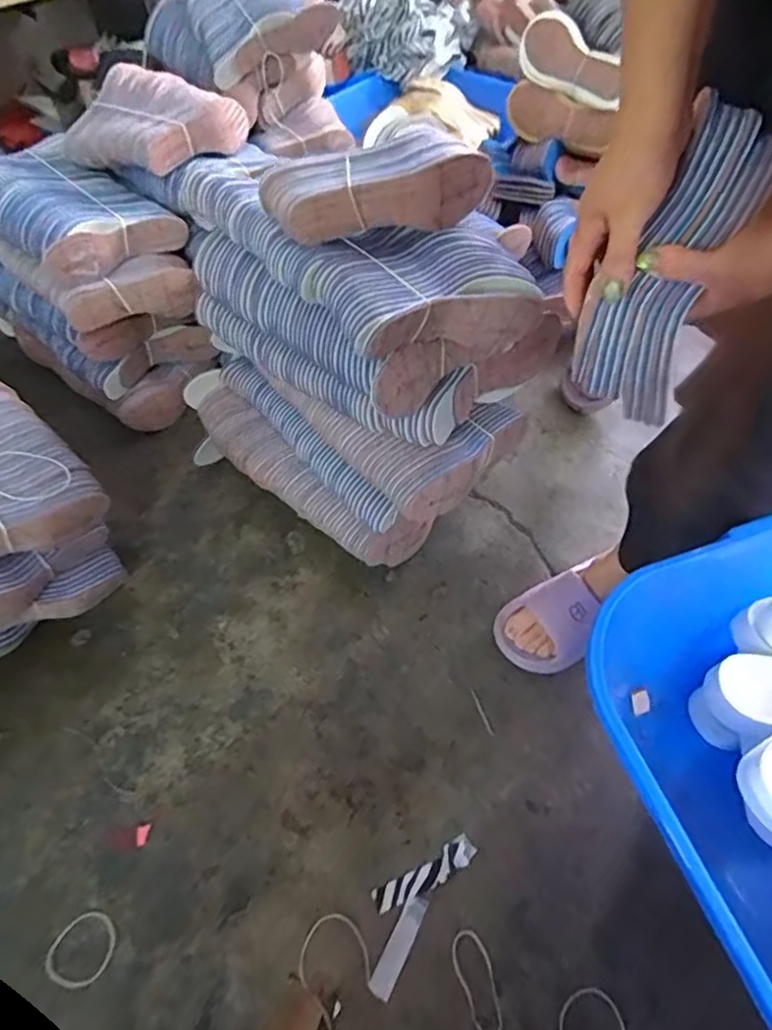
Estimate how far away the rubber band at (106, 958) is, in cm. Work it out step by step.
Opposite edges: (108, 915), (56, 985)
Physical size ≈ 10.2 cm
Size in the image = √((108 - 56)² + (985 - 915)²) = 87 px
Focal length ≈ 600 px
Depth = focal length × physical size / size in the image = 600 × 10.2 / 87 = 70.3 cm
